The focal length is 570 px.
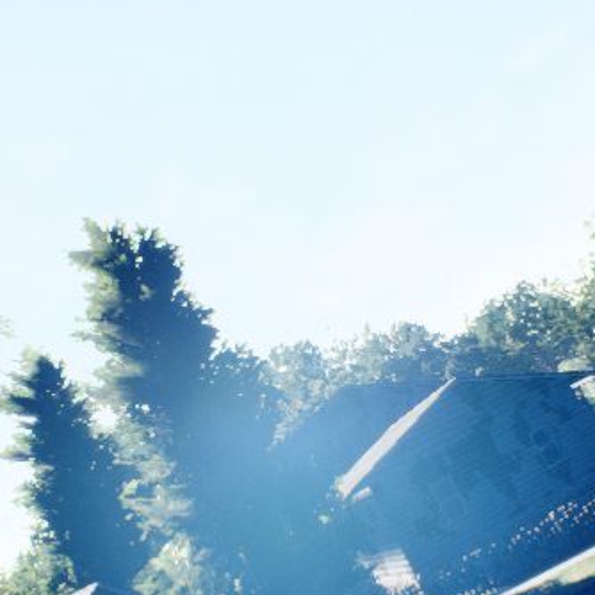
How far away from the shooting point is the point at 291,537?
1402cm

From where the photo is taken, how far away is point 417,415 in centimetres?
2119

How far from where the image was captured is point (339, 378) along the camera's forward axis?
61.3m

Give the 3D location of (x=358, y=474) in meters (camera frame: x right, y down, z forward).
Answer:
(2.36, 6.92, 20.93)

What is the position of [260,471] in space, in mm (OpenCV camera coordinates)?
(-1114, 5430, 16828)

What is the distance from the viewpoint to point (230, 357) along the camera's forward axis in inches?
689

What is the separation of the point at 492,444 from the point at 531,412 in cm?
242

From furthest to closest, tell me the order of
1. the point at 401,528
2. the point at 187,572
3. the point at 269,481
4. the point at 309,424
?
1. the point at 309,424
2. the point at 401,528
3. the point at 269,481
4. the point at 187,572

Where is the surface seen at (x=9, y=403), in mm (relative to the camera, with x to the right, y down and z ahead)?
(-20963, 8113, 41442)

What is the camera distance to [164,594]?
1495 cm

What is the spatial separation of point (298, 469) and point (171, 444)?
167 inches

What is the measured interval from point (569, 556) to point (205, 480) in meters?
10.5

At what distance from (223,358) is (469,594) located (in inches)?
395

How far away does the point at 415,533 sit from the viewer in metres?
19.1

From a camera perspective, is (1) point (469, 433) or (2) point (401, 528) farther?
(1) point (469, 433)

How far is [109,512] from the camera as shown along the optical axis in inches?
1550

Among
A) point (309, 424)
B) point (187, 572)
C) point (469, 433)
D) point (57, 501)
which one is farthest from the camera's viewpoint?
point (57, 501)

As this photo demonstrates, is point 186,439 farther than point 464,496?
No

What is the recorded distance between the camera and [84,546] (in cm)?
3788

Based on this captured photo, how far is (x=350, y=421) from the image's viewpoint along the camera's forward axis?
31.3 meters

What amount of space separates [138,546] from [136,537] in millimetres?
732

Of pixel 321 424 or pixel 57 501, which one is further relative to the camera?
pixel 57 501

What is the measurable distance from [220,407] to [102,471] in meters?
29.7
